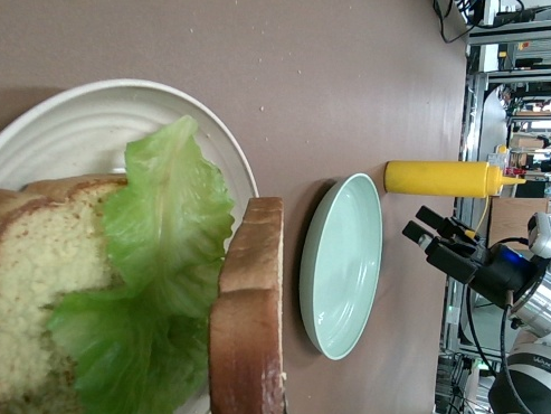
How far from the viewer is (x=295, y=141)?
0.386m

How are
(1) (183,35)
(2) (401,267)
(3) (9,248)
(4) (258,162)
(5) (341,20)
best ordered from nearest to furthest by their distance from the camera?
(3) (9,248)
(1) (183,35)
(4) (258,162)
(5) (341,20)
(2) (401,267)

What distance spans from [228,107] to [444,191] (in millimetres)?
398

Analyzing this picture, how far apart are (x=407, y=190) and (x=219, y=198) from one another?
0.462m

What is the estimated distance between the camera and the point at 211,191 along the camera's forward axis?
0.223 m

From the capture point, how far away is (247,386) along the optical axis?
0.108 metres

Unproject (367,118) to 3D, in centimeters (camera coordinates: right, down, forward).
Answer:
(11.4, -11.0, 54.5)

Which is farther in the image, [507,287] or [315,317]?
[507,287]

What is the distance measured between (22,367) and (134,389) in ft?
0.168

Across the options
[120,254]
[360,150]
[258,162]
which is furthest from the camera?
[360,150]

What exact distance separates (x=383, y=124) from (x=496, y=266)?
9.48 inches

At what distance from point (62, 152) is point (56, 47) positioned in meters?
0.046

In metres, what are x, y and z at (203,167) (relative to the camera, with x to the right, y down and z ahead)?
(-0.037, -0.020, 0.228)

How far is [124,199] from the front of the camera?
19.5 centimetres

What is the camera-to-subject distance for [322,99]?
429mm

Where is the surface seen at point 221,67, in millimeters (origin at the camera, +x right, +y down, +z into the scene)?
(-35, -91, 289)

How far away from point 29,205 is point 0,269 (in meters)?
0.025

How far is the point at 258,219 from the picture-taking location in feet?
0.560

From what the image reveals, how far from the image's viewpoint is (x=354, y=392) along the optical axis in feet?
1.980

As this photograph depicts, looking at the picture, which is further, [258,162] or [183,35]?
[258,162]

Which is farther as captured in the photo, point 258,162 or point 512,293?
point 512,293

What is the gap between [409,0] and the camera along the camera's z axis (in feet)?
2.207

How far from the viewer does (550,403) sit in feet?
1.750
